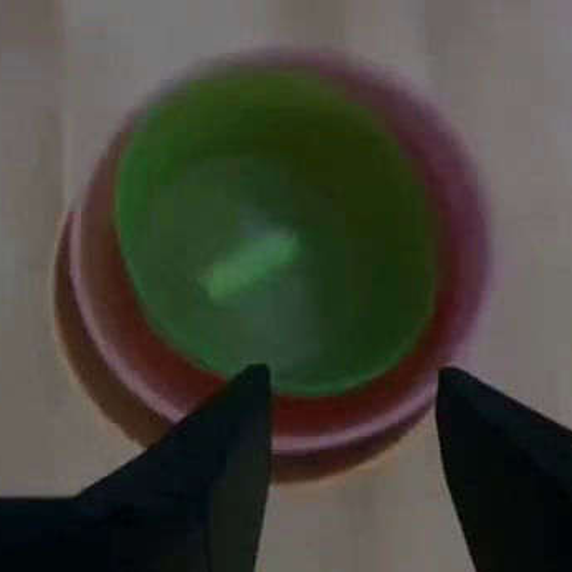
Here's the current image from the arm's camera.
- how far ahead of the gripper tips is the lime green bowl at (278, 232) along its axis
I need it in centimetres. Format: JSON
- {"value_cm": 13.8}
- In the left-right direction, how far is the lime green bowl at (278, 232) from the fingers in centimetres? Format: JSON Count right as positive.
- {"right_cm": -1.8}
